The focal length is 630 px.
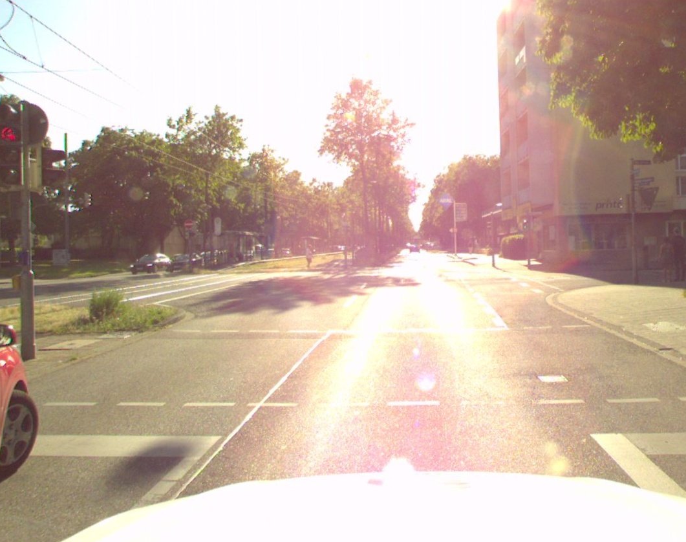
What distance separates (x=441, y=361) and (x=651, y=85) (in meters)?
6.70

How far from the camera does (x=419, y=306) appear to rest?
48.5 feet

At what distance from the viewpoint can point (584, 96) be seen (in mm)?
13745

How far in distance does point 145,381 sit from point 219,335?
342 centimetres

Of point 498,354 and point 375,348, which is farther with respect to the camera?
point 375,348

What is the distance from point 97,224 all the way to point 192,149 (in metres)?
38.6

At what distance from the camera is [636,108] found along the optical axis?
1091 centimetres

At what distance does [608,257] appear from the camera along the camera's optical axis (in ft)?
126

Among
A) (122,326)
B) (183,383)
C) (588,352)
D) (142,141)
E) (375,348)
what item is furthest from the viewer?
(142,141)

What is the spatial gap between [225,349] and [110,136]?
79891 millimetres

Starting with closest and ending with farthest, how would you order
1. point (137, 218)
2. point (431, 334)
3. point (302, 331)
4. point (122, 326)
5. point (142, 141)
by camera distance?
point (431, 334) < point (302, 331) < point (122, 326) < point (137, 218) < point (142, 141)

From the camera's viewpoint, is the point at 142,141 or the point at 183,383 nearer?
the point at 183,383

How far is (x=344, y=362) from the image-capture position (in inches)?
321

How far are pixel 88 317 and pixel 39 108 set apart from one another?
18.2 ft

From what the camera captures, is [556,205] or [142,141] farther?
[142,141]

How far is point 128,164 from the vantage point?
66.9m

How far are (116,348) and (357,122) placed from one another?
37.3 m

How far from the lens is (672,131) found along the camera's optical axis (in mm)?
14307

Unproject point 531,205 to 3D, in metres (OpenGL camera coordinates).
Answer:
(12.23, 4.08, -38.64)

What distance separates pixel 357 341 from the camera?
10.1 meters

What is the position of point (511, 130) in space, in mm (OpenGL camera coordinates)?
(12616, 10107, -44203)

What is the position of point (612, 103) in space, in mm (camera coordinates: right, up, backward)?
(5246, 3166, -11384)

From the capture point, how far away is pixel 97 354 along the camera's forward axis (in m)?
9.32
